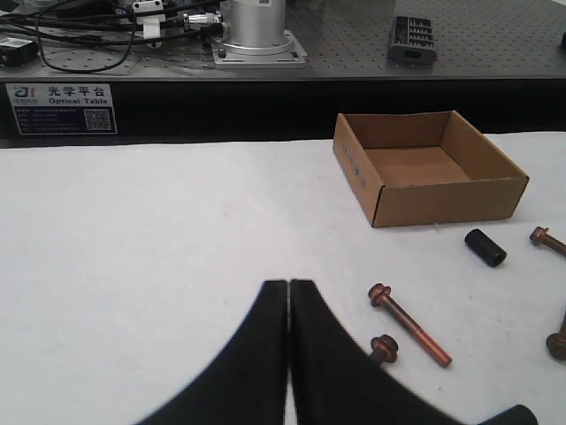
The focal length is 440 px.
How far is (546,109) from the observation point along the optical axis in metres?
0.67

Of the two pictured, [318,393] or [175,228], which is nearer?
[318,393]

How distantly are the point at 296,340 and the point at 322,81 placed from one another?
51.9cm

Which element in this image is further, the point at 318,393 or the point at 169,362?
the point at 169,362

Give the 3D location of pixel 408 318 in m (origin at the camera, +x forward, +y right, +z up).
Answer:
(0.325, 0.092, -0.092)

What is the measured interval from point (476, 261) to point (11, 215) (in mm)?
427

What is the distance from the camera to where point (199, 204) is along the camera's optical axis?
1.438ft

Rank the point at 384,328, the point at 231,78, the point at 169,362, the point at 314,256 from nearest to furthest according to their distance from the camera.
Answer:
the point at 169,362
the point at 384,328
the point at 314,256
the point at 231,78

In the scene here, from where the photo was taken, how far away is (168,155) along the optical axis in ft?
1.67

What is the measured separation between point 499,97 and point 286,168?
0.36 m

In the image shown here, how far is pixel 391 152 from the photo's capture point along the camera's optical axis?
53.9 cm

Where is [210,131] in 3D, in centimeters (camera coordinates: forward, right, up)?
(59.9, -10.1, 8.5)

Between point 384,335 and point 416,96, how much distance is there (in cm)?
40.2

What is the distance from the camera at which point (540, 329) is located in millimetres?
336

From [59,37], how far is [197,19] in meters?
0.19

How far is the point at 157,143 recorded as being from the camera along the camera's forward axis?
1.753 ft

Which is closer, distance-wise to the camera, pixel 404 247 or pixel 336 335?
pixel 336 335

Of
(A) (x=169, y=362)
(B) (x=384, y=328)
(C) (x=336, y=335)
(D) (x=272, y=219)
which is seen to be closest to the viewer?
(C) (x=336, y=335)

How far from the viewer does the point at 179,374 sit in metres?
0.29

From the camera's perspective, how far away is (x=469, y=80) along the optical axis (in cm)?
61.7

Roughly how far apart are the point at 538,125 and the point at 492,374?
50.6 centimetres

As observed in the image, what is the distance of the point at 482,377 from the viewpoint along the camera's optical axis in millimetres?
300

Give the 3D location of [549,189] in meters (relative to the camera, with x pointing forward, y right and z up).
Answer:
(0.497, 0.299, 0.004)
